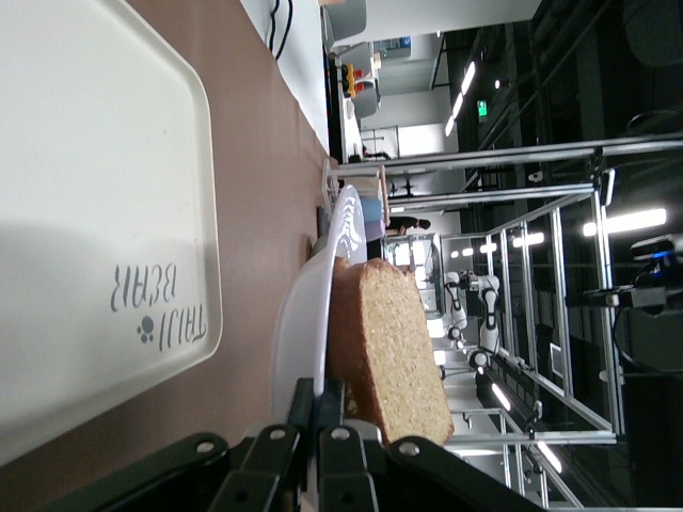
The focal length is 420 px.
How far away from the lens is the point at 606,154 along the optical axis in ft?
4.19

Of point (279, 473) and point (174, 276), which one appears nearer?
point (279, 473)

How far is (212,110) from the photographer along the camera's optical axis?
1.483ft

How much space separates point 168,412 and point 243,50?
1.580 ft

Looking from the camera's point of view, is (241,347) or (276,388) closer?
(276,388)

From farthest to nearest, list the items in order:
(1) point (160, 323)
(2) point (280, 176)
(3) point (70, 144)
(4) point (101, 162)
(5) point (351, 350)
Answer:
(2) point (280, 176), (1) point (160, 323), (4) point (101, 162), (3) point (70, 144), (5) point (351, 350)

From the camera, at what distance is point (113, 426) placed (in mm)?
257

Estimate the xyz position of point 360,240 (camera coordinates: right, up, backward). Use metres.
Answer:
(0.010, 0.013, -0.279)

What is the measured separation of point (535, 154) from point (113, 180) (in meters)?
1.30

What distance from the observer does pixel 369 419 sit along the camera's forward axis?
0.519 feet

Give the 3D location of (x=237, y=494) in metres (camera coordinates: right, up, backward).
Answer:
(-0.023, -0.050, -0.088)

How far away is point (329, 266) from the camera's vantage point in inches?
7.06

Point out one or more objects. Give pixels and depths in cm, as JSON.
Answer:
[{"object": "plate", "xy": [304, 321], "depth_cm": 16.9}, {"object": "tray", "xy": [95, 160], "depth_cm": 25.9}]

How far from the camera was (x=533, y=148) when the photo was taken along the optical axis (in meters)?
1.30

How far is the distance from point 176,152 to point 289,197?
41.7cm

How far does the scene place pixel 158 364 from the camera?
309 mm

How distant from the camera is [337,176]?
1251 mm

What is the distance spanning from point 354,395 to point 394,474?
5.6 cm
